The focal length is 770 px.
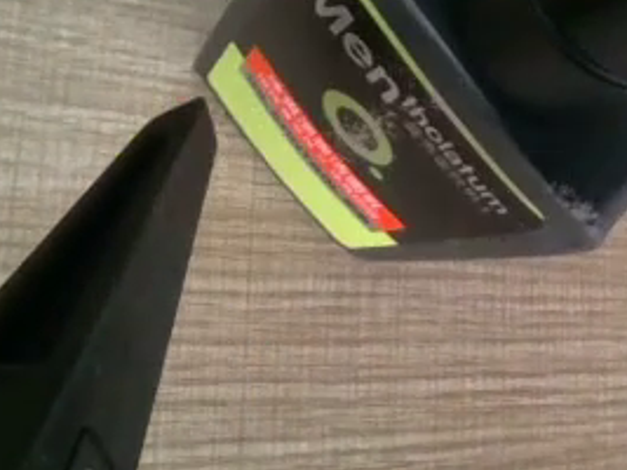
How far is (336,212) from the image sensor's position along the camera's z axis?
172 mm

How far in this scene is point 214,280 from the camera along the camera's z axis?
182mm

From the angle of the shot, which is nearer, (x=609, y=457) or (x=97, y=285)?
(x=97, y=285)

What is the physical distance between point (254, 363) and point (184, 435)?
2.1 centimetres

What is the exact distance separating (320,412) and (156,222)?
0.326 feet

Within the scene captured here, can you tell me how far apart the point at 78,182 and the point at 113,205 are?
0.258 feet

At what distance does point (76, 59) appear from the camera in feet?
0.57

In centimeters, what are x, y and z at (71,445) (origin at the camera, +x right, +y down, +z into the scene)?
(-2.3, 2.0, 8.1)

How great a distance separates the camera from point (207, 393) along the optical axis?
18.1 cm

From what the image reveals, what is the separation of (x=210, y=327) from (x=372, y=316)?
39mm

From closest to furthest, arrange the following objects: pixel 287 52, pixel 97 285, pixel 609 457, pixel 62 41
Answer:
pixel 97 285
pixel 287 52
pixel 62 41
pixel 609 457

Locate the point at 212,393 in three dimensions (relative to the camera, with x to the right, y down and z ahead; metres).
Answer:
(-0.021, 0.035, 0.181)

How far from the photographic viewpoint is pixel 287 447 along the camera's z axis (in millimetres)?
186

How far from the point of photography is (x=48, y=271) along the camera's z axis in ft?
0.30

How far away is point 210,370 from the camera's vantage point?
0.18 metres

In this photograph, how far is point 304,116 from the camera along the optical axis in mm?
147

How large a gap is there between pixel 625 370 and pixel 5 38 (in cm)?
18.1

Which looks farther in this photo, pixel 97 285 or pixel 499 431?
pixel 499 431

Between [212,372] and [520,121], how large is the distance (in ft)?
0.34

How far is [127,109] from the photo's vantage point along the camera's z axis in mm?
177

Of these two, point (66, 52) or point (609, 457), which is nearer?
point (66, 52)

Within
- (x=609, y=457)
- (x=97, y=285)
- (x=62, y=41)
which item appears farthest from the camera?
(x=609, y=457)

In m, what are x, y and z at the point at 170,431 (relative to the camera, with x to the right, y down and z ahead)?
(-0.030, 0.042, 0.178)
